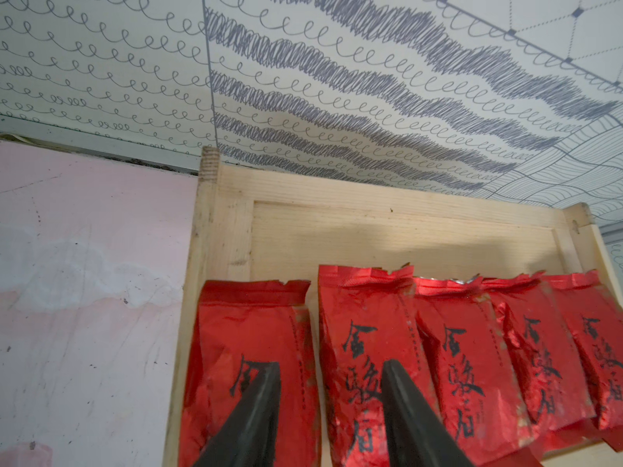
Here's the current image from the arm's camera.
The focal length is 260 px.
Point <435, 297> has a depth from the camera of 0.145m.
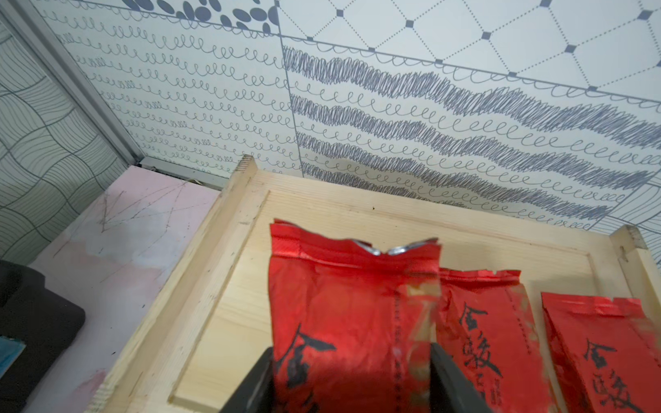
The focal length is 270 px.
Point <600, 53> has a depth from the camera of 0.207m.
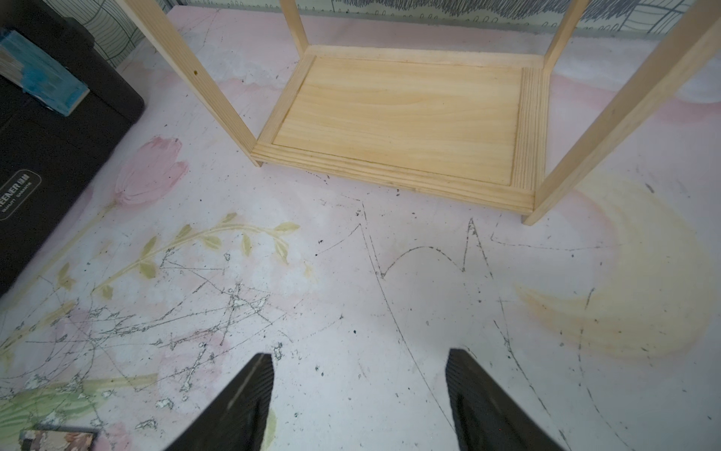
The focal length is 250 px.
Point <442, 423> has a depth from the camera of 0.186m.
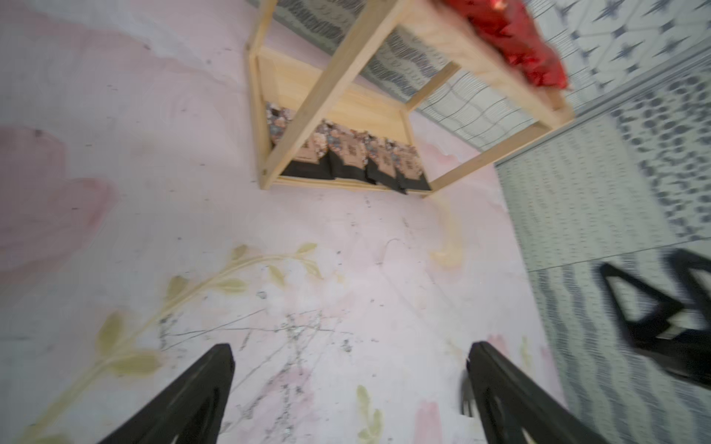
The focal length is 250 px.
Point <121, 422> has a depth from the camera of 0.166m.
